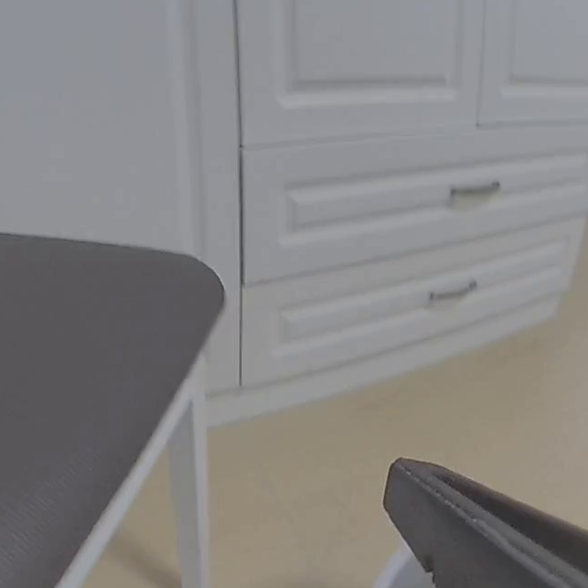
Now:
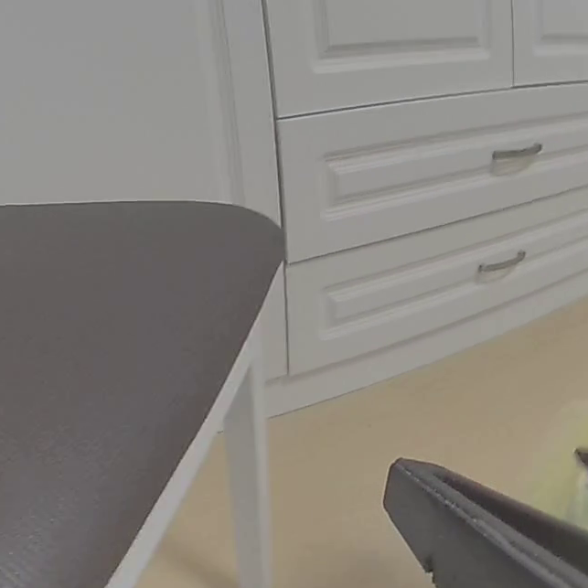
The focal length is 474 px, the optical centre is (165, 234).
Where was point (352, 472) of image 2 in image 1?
[297, 480]
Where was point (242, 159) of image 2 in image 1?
[205, 185]
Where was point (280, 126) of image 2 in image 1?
[244, 156]
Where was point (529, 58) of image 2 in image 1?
[496, 98]
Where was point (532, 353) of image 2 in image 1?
[477, 377]
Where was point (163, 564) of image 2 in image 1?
[111, 562]
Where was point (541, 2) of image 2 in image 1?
[513, 44]
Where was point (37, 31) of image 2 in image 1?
[15, 53]
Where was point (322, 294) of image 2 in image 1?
[275, 313]
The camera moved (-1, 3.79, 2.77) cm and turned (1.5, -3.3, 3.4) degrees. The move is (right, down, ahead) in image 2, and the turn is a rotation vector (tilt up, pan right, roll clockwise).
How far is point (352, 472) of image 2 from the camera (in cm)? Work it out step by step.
In image 1: (297, 480)
Lens distortion: too large to triangulate
Estimated depth: about 56.7 cm
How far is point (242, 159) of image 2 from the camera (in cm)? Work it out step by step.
In image 1: (205, 185)
Lens distortion: small
Without the rotation = (205, 185) rotated by (-1.5, 3.3, -3.4) degrees = (230, 194)
Shift in y = 194 - 159 = 35 px
Pixels from centre = 194 - 234 = -40 px
Depth = (focal length * move down - pixels from centre * move ahead) / shift = (474 * 3.79 - (-40) * 2.77) / 35 = (1796.46 - (-110.8)) / 35 = 1907.26 / 35 = 54.5 cm
